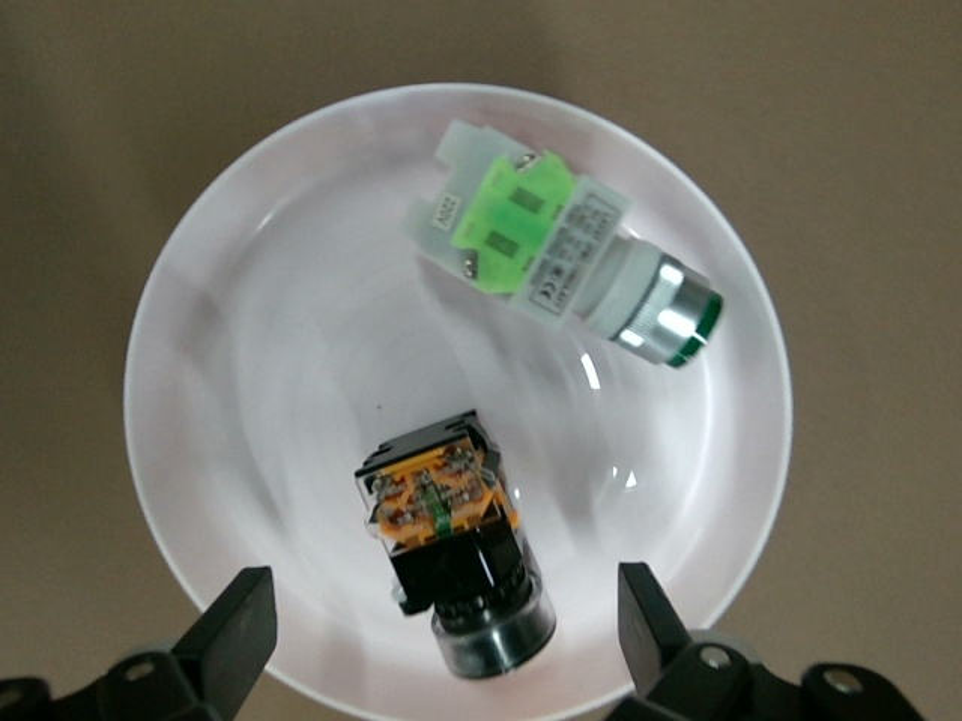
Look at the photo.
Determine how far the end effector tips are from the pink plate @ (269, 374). 79 millimetres.
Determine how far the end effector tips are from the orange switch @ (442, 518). 20 millimetres.
